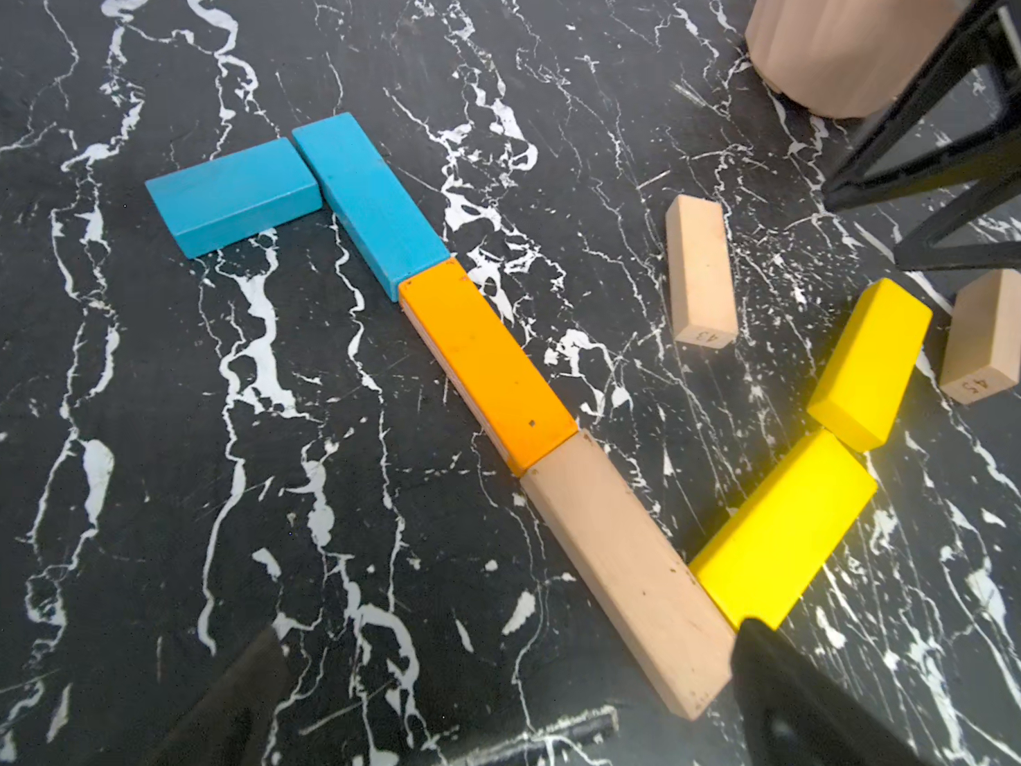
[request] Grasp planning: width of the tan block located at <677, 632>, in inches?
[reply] Around 1.2 in, I'd say.
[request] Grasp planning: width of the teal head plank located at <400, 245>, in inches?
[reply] Around 1.2 in, I'd say.
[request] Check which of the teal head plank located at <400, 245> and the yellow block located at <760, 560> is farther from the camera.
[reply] It's the teal head plank.
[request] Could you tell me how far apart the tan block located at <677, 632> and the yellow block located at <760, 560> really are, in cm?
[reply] Around 4.1 cm, point to point.
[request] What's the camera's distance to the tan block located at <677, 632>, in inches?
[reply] It's 6.1 in away.
